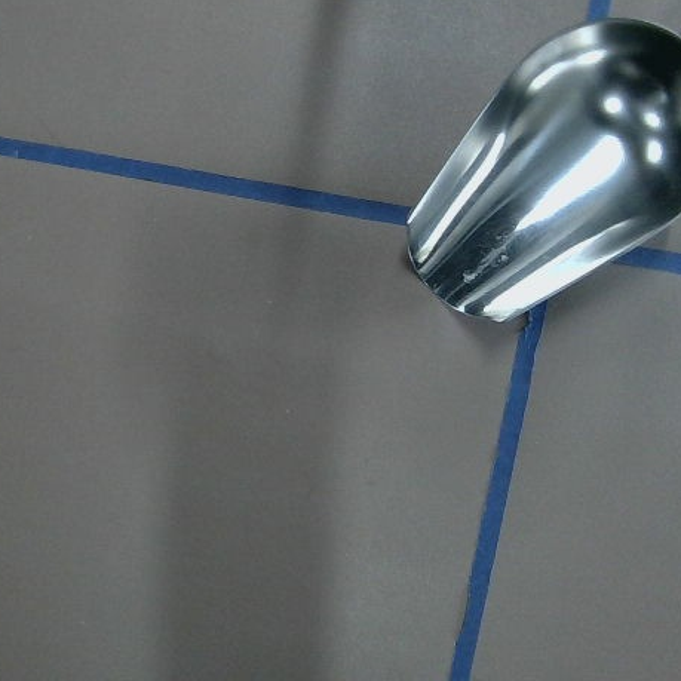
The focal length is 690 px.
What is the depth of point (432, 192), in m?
0.330
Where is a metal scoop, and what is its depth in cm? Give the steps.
Location: (598, 140)
Edge pixels: (543, 44), (654, 234)
Apparent size = sqrt((654 - 543)^2 + (234 - 44)^2) = 220 px
True size: about 9.7 cm
Depth = focal length * true size / apparent size = 690 * 9.7 / 220 = 30.4 cm
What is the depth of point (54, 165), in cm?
37.7
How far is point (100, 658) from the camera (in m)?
0.374
